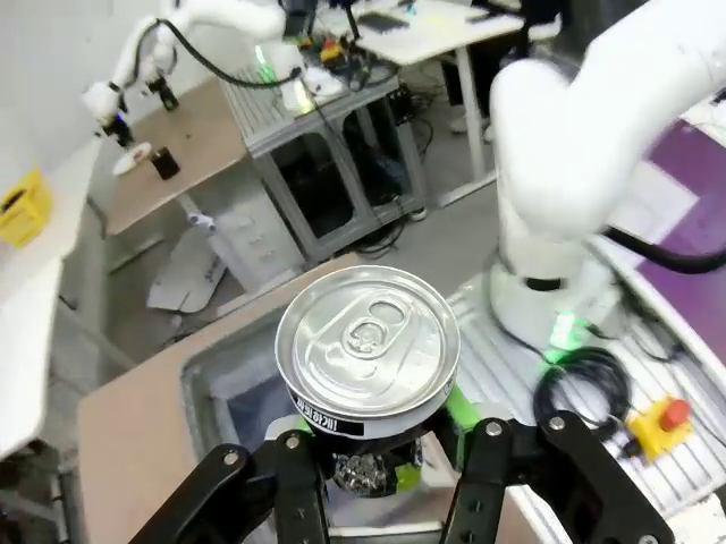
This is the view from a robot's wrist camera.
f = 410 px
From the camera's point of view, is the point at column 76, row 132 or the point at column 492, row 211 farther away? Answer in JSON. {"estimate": "point at column 76, row 132"}
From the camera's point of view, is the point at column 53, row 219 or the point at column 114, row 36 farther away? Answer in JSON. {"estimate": "point at column 114, row 36"}
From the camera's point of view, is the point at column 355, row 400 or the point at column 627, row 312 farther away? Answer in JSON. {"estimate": "point at column 627, row 312"}
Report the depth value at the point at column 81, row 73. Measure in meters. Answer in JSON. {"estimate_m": 2.04}
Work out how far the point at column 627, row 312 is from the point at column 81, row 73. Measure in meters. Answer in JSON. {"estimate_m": 3.09}
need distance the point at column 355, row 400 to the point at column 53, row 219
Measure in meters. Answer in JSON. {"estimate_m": 1.88}
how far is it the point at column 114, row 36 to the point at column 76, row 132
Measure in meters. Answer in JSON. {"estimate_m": 0.73}
